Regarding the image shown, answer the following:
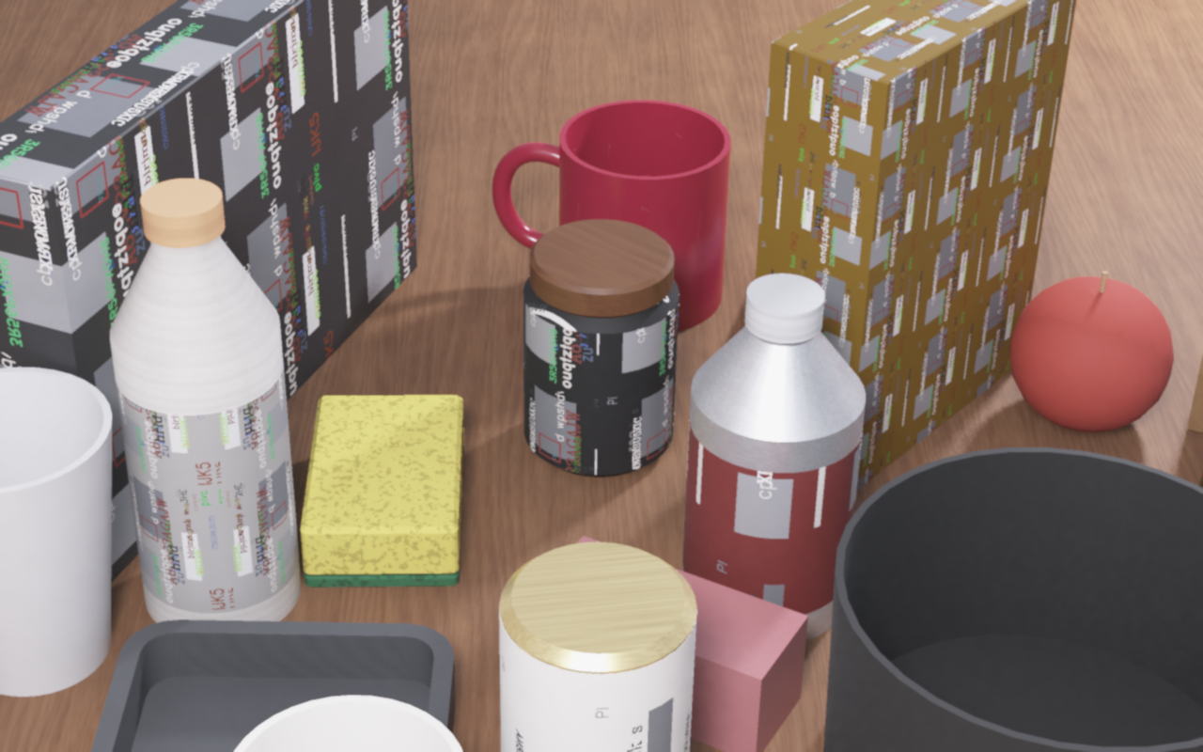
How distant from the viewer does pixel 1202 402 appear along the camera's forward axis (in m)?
0.99

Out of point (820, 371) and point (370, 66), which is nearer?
point (820, 371)

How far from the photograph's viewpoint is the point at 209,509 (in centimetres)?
83.1

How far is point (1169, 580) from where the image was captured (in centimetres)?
83.2

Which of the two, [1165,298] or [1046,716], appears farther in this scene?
[1165,298]

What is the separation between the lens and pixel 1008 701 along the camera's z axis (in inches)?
33.08

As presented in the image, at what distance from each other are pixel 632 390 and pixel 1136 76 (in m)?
0.54

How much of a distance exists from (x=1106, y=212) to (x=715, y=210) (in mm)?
261

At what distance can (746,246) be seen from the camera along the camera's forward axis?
3.744 ft

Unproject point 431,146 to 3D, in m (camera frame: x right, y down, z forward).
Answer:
(-0.098, -0.133, 1.231)

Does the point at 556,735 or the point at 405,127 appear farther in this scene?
the point at 405,127

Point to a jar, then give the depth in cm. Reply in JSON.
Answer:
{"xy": [600, 347], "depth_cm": 92.0}

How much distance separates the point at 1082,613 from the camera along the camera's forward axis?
862 millimetres

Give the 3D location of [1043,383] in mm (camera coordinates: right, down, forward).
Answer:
(203, 4, 973)

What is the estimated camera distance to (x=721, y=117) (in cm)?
126.8

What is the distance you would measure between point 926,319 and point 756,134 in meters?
0.33

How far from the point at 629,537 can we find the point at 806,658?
0.11 m

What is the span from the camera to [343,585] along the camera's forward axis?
897 millimetres
